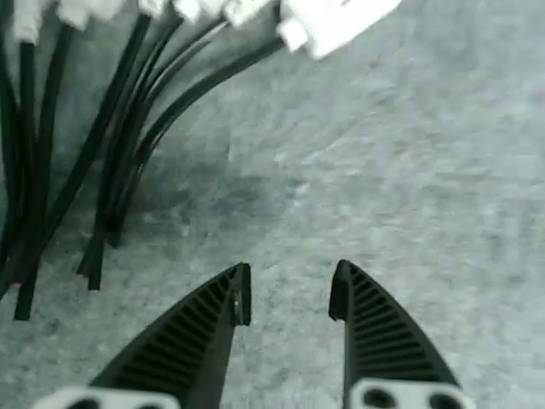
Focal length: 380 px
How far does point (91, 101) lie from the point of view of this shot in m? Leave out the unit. 0.173
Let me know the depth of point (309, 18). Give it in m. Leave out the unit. 0.151
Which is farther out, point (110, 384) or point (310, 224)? point (310, 224)
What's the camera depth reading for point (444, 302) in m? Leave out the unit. 0.169
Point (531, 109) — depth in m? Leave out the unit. 0.171
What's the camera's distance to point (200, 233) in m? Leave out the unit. 0.171
